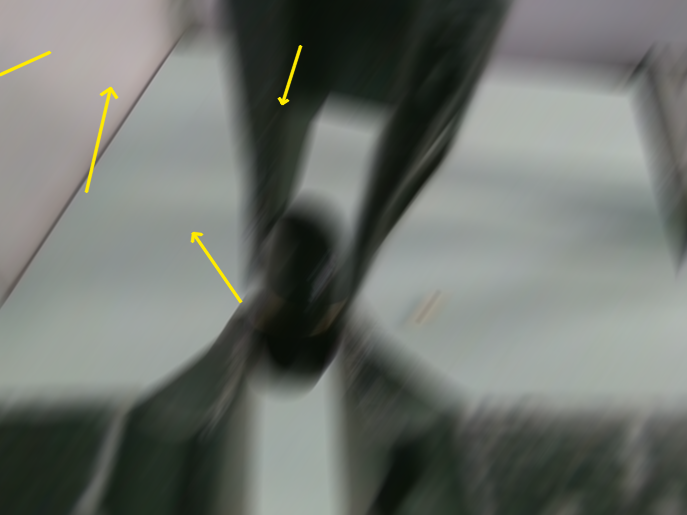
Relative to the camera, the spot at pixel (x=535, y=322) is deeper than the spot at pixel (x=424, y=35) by three hundred sixty millimetres.
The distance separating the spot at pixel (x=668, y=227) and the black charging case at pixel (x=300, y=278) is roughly five hundred seventy-three millimetres.
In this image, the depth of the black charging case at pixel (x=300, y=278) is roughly one hundred twenty-four millimetres.
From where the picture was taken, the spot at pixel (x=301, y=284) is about one hundred twenty-three millimetres away.
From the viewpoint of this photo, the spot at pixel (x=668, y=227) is five hundred fifty-six millimetres away.
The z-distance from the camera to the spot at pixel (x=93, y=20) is five hundred sixty-eight millimetres.
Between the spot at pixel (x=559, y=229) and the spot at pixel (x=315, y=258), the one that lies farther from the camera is the spot at pixel (x=559, y=229).
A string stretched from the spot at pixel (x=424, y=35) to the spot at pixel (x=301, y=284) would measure seventy-one millimetres.
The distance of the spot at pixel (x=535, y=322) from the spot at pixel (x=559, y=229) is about one hundred thirty millimetres.
